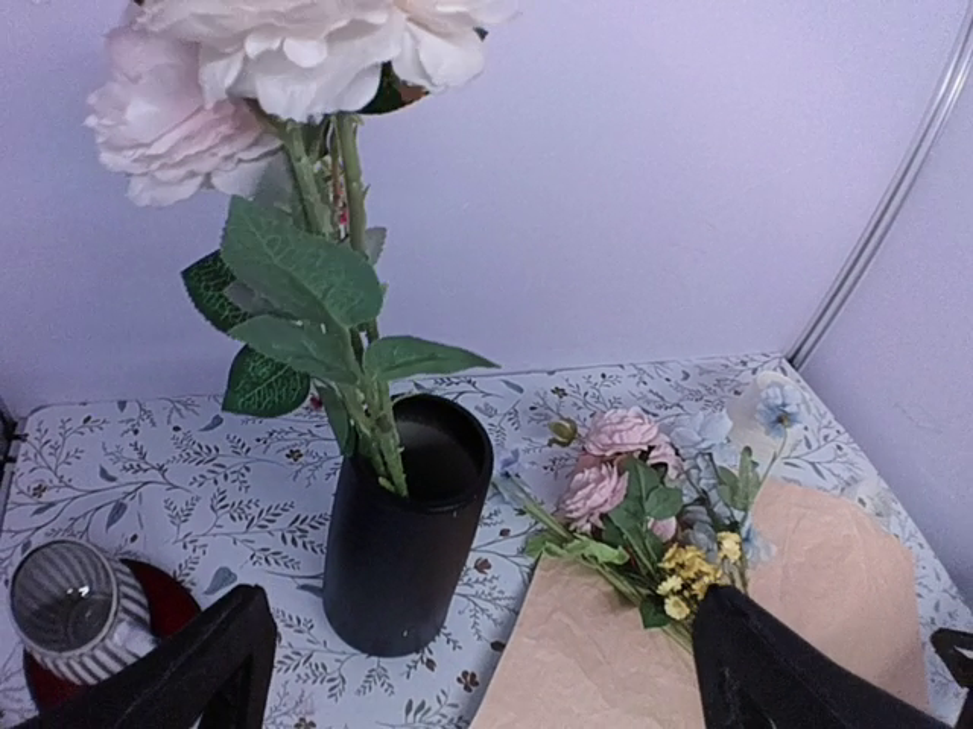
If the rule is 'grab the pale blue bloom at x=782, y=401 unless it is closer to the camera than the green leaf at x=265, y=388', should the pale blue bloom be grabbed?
yes
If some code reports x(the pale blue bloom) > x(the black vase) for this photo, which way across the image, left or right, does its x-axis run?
right
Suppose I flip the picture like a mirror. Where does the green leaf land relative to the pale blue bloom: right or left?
right
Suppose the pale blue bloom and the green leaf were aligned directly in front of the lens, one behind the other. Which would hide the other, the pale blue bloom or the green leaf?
the green leaf
